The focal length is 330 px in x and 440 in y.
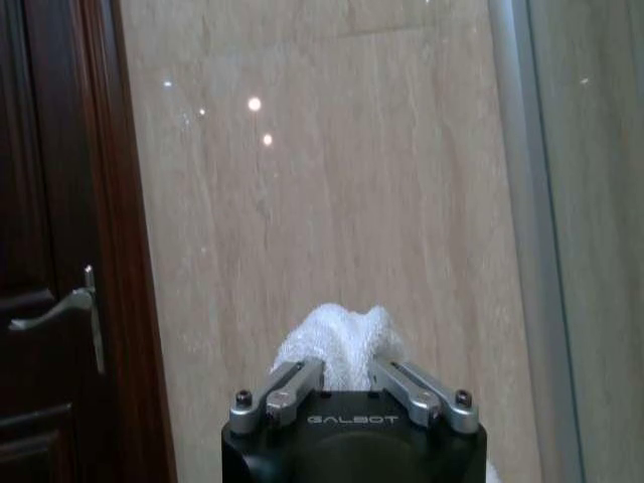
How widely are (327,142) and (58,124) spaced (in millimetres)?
437

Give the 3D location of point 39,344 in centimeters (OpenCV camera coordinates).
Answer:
(-45.8, 11.6, 51.7)

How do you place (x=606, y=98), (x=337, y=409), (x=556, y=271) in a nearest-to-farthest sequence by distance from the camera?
(x=337, y=409) < (x=556, y=271) < (x=606, y=98)

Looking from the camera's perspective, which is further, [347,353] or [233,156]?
[233,156]

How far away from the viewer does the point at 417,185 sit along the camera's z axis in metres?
0.463

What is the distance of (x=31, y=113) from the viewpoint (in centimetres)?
51.9

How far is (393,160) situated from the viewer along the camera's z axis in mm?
460

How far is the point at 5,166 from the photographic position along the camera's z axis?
1.696ft

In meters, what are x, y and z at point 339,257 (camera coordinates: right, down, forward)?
(0.016, 0.010, 0.453)

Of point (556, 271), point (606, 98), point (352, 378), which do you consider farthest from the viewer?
point (606, 98)

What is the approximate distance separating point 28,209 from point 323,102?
0.485m

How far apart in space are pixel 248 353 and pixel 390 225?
0.235 meters

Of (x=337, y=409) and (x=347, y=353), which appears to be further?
(x=347, y=353)

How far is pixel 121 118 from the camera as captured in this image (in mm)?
415

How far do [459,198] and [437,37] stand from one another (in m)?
0.174

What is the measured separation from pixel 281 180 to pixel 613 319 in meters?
0.539

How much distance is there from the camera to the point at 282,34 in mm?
451

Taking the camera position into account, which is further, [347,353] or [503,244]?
[503,244]

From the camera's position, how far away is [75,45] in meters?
0.422

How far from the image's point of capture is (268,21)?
1.476 ft

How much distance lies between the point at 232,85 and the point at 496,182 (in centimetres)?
38.4

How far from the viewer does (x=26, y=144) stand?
51.9 cm

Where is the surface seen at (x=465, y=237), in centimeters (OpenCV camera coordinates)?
(19.6, -1.0, 46.8)
